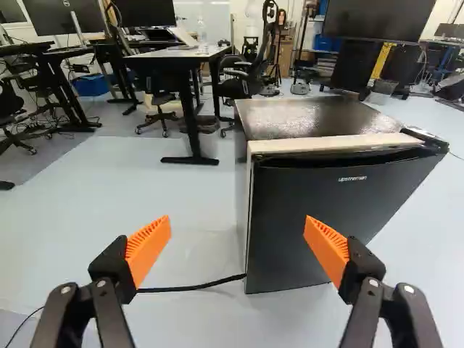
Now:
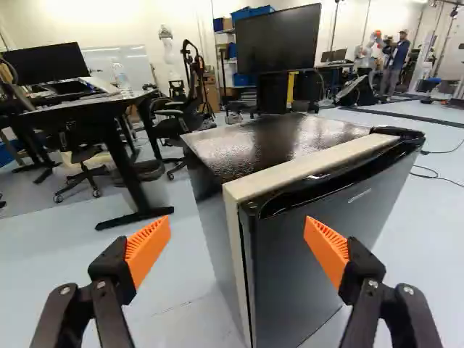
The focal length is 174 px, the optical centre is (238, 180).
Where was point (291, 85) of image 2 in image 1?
[381, 59]
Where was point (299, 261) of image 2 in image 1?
[288, 211]
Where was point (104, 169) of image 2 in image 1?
[174, 115]
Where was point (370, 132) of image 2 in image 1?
[400, 131]
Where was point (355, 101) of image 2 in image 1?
[461, 95]
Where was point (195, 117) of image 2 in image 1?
[259, 81]
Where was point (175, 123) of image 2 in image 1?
[238, 84]
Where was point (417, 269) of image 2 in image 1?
[426, 285]
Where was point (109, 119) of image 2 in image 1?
[185, 71]
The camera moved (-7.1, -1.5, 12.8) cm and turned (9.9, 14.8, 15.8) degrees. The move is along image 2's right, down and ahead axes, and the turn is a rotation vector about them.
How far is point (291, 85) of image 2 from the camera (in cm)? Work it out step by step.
Same point in image 1: (381, 59)
Lens distortion: small
Corrected for the turn = (381, 59) rotated by (-9.9, -14.8, -15.8) degrees = (284, 90)
Shift in x = 284 - 291 = -7 px, too small to triangulate
Depth: about 398.4 cm
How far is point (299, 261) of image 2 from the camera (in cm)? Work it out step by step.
Same point in image 1: (288, 211)
Lens distortion: small
Corrected for the turn = (288, 211) rotated by (-9.9, -14.8, -15.8) degrees = (254, 232)
Shift in x = 254 - 299 = -45 px
Pixels from centre = 254 - 238 = 16 px
Depth = (focal length * move right - pixels from centre * move ahead) / shift = (174 * (-7.1) - 16 * 12.8) / (-45) = (-1235.4 - 204.8) / (-45) = -1440.2 / (-45) = 32.0 cm
